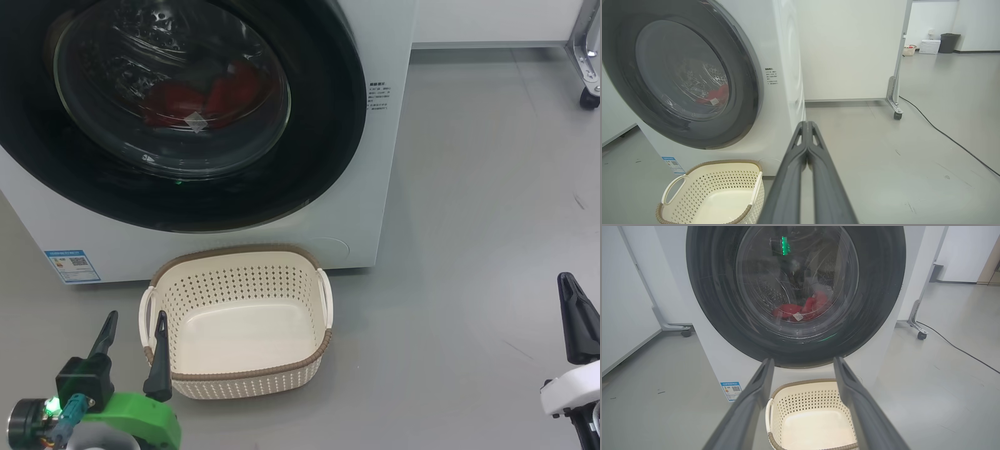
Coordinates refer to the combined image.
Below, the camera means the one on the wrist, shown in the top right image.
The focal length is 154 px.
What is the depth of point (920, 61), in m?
1.97
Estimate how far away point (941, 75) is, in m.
1.49
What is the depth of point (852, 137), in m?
0.82
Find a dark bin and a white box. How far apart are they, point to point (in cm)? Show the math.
Dark bin: at (947, 43), depth ≈ 218.9 cm
White box: at (928, 46), depth ≈ 230.7 cm
Difference across the image ≈ 22.8 cm
Depth difference = 230.7 − 218.9 = 11.8 cm
Straight-line distance = √(difference across the image² + depth difference²) = √(22.8² + 11.8²) = 25.7 cm
